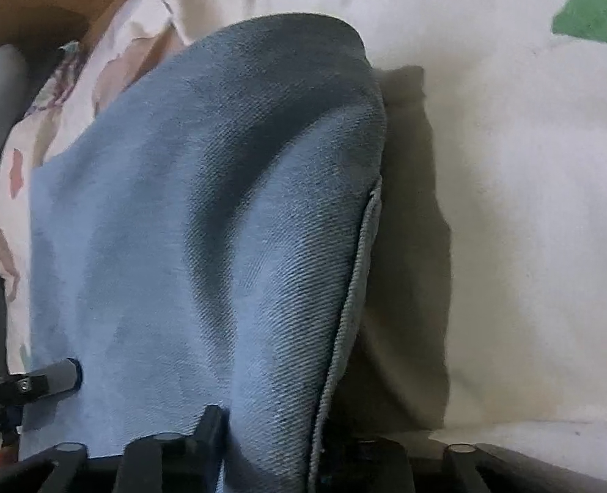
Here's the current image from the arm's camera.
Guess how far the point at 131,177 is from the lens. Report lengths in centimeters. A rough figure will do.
about 17 cm
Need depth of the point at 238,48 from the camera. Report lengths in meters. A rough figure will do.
about 0.13 m
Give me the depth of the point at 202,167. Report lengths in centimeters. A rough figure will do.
about 14 cm
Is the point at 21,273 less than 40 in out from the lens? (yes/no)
yes
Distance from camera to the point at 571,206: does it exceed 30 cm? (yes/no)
no
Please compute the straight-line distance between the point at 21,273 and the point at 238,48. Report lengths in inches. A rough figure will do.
about 25 in
